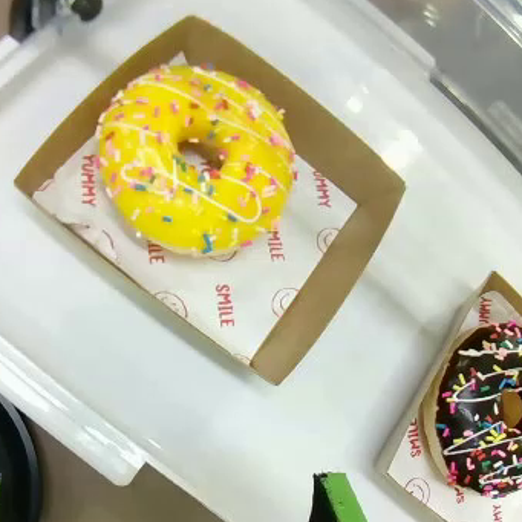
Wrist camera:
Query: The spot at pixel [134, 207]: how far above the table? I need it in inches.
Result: Relative to the table, the height of the spot at pixel [134, 207] is 1.3 in.
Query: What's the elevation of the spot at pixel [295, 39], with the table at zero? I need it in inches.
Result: The spot at pixel [295, 39] is 0.0 in above the table.
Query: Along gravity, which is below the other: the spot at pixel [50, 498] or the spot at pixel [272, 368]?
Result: Of the spot at pixel [50, 498] and the spot at pixel [272, 368], the spot at pixel [50, 498] is lower.
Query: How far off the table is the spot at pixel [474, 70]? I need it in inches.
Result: Relative to the table, the height of the spot at pixel [474, 70] is 1.7 in.
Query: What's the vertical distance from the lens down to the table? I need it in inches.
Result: The camera is 10.0 in above the table.
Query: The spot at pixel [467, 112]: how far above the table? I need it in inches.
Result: Relative to the table, the height of the spot at pixel [467, 112] is 0.6 in.
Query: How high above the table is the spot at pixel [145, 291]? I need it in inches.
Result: The spot at pixel [145, 291] is 0.6 in above the table.
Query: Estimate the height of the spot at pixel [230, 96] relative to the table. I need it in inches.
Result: The spot at pixel [230, 96] is 1.5 in above the table.
